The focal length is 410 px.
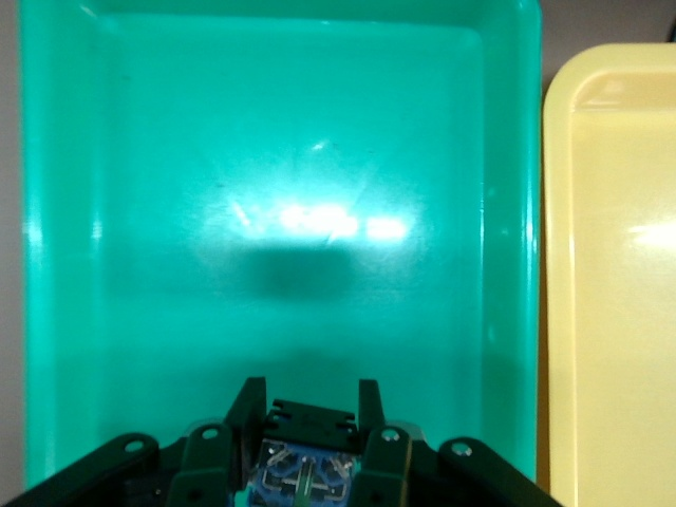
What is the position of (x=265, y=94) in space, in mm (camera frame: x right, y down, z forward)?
(-41, -88, 223)

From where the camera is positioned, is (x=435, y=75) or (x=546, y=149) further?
(x=435, y=75)

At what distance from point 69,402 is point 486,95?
276 mm

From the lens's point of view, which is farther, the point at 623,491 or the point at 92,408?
the point at 623,491

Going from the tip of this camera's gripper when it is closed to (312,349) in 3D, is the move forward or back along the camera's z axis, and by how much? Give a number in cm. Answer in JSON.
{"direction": "forward", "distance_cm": 6.2}

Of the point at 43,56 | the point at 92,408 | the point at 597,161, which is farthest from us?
the point at 597,161

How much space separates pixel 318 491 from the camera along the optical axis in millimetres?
128

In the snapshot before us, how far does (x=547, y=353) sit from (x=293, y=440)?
0.487 feet

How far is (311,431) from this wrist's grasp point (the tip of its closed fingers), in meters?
0.029

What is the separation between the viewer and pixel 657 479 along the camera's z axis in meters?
0.243

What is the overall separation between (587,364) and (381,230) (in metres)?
0.146

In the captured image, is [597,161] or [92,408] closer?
[92,408]

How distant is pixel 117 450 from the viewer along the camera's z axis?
107mm

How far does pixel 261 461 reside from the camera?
12.9 cm

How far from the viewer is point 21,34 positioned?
0.623ft

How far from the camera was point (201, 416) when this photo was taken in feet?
0.728

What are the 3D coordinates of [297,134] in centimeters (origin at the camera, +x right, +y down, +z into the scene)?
(-2.4, -6.6, 22.4)

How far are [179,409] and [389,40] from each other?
23.5cm

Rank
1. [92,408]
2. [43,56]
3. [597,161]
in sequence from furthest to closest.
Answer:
[597,161] > [92,408] > [43,56]

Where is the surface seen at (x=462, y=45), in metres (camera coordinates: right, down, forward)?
(0.069, -0.120, 0.232)

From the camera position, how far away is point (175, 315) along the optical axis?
220 millimetres

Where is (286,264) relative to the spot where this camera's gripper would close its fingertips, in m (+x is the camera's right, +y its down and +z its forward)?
(-0.019, -0.055, 0.061)

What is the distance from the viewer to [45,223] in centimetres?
19.1

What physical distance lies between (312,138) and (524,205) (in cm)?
11.9

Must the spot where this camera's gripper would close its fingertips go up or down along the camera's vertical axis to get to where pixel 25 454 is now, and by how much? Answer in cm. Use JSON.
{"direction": "down", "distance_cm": 3.5}

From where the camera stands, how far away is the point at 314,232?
0.740 feet

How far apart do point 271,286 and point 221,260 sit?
0.101 feet
